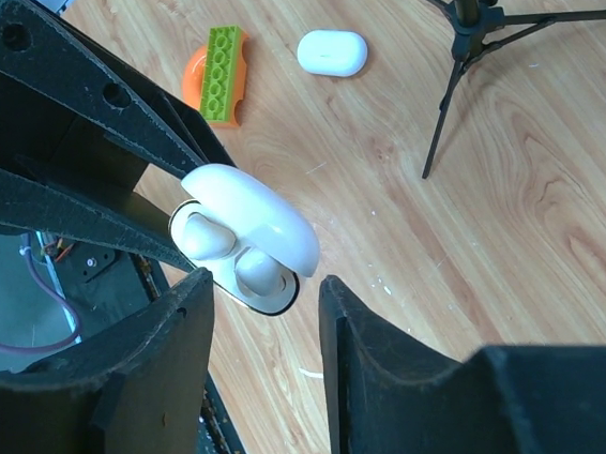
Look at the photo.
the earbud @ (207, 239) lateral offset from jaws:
0.020 metres left
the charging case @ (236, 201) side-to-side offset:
0.009 metres left
